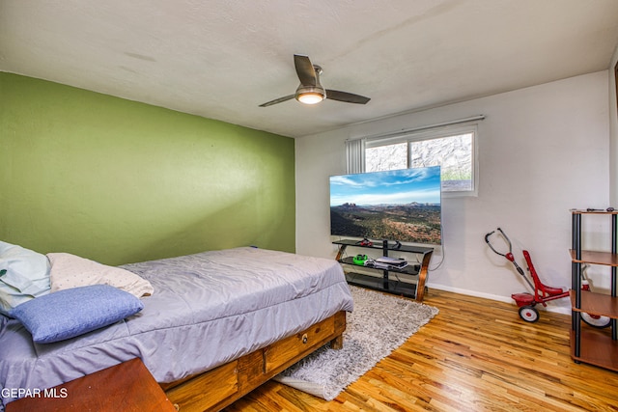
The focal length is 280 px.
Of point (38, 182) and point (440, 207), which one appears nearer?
point (38, 182)

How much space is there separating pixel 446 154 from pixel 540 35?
1731mm

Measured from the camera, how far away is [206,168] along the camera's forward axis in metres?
4.00

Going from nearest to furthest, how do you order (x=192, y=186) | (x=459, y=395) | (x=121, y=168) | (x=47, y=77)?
(x=459, y=395), (x=47, y=77), (x=121, y=168), (x=192, y=186)

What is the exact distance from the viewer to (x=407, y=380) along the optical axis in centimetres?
194

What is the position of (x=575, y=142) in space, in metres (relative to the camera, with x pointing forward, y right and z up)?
(2.90, 2.72, 0.65)

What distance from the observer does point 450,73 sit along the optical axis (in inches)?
108

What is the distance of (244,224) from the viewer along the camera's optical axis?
14.8ft

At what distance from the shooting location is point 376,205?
155 inches

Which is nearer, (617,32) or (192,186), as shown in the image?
(617,32)

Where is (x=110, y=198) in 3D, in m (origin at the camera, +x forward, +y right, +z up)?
(3.15, -2.20, 0.09)

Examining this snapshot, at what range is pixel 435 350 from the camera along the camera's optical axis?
232cm

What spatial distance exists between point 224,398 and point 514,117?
384cm

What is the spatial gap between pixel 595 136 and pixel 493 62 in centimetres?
136

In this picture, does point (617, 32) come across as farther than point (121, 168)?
No

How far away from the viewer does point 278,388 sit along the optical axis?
1.90 metres

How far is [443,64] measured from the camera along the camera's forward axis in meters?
2.55

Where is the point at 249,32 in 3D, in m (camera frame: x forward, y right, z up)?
(2.02, -0.42, 1.24)

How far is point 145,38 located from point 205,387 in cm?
235

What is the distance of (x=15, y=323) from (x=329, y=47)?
2.50m

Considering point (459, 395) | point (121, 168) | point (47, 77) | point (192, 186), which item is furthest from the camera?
point (192, 186)

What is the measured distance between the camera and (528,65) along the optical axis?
8.52ft

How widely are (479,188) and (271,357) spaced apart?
10.1 ft
